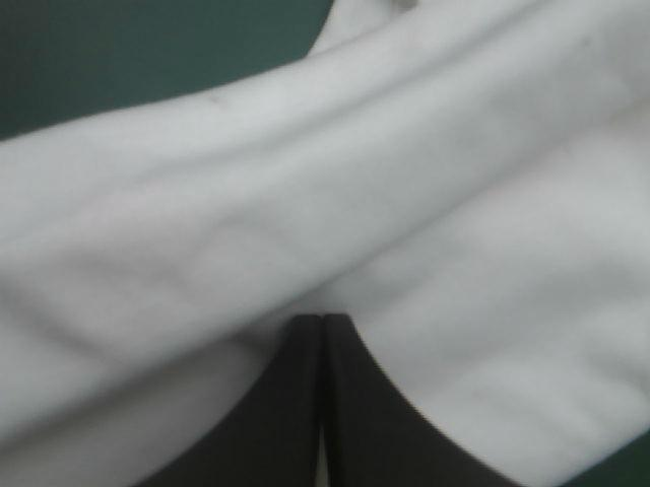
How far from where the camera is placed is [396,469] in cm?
6.1

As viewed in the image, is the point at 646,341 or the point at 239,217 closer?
the point at 239,217

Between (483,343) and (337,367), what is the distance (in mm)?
56

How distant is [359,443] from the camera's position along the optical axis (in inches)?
2.67

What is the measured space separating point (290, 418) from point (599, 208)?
0.105 meters

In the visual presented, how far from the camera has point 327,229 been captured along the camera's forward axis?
0.116 meters

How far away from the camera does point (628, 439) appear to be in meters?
0.136

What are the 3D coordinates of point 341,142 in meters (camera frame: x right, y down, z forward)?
(0.005, -0.018, 0.116)

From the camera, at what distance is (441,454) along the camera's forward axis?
2.57 inches

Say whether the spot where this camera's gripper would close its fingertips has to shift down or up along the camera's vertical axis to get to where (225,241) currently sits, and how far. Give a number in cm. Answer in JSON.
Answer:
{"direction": "up", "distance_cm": 2.6}

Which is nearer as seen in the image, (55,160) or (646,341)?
(55,160)

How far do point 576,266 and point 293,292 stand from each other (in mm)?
76

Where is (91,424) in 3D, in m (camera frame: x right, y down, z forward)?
(-0.051, 0.046, 0.113)

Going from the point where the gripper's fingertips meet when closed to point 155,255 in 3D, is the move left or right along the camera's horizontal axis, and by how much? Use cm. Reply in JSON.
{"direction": "left", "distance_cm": 3.6}

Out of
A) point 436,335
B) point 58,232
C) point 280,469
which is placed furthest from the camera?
point 436,335

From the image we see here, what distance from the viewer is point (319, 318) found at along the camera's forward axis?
0.115m

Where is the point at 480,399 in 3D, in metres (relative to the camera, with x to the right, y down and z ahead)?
(0.041, 0.046, 0.129)

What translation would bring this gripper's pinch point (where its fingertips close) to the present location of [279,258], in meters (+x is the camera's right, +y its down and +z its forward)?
(-0.011, -0.022, -0.006)

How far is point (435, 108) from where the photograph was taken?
0.395 feet

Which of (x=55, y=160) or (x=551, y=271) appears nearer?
(x=55, y=160)

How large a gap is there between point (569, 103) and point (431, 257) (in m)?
0.054

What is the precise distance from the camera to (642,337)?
135mm

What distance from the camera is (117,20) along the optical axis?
0.128m

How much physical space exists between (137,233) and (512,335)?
96 millimetres

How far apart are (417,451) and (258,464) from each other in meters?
0.021

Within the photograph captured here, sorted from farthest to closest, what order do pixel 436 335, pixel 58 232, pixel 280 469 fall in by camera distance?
pixel 436 335, pixel 58 232, pixel 280 469

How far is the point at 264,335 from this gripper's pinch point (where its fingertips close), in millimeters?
16
